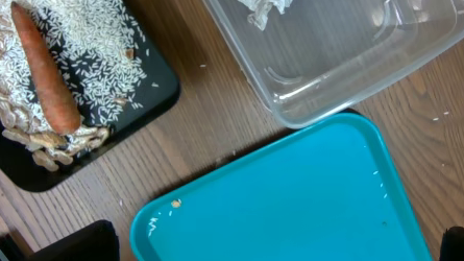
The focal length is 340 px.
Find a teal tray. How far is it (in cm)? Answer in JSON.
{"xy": [290, 232], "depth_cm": 40.0}
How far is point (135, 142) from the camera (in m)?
0.36
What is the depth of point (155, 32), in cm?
34.1
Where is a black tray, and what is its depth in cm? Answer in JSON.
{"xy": [32, 178], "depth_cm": 33.7}
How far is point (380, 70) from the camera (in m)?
0.38
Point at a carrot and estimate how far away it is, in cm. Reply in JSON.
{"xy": [55, 98], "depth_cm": 31.1}
